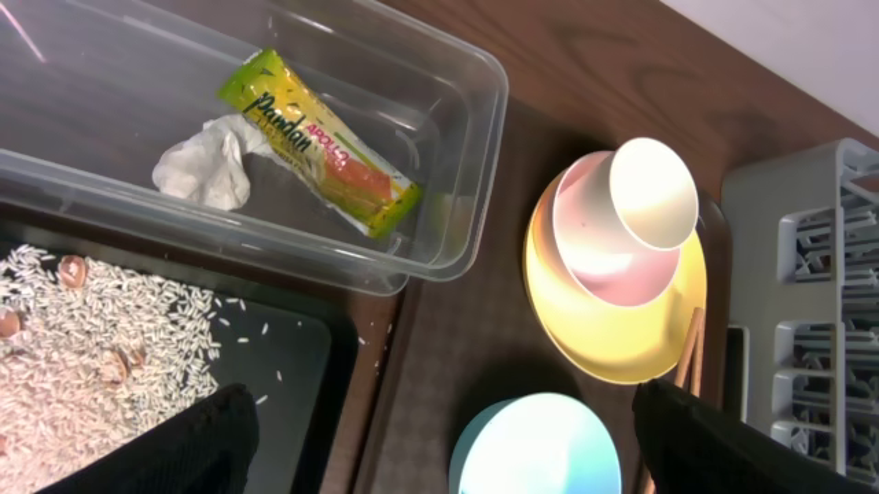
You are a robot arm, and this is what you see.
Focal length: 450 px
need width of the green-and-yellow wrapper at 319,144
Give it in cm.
4.4 centimeters
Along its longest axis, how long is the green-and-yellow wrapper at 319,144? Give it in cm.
13.3 centimeters
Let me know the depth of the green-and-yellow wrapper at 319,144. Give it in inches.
11.1 inches
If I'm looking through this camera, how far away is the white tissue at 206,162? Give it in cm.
25.1 centimeters
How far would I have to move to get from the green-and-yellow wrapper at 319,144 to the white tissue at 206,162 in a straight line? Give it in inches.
2.6 inches
